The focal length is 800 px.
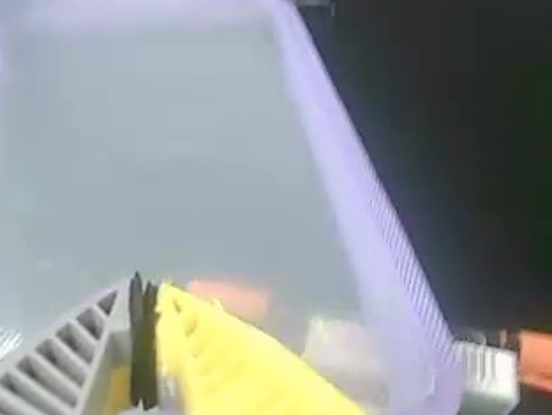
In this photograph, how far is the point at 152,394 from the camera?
12.3cm

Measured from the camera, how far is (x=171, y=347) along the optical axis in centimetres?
11.7

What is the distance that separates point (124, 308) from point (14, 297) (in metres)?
0.146

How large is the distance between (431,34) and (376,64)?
0.032 meters

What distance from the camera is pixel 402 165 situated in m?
0.306

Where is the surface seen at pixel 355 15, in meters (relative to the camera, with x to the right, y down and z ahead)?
(0.035, -0.086, 0.357)

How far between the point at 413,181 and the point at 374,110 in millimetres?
38

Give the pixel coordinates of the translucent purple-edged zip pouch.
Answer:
(126, 133)

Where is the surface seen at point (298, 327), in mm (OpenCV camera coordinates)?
(7, 37, 252)

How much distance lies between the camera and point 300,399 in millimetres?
102

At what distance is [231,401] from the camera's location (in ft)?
0.340

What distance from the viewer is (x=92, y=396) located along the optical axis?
105mm

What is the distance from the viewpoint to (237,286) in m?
0.264

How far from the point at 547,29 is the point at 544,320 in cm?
14.9

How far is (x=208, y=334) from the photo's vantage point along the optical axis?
0.119m
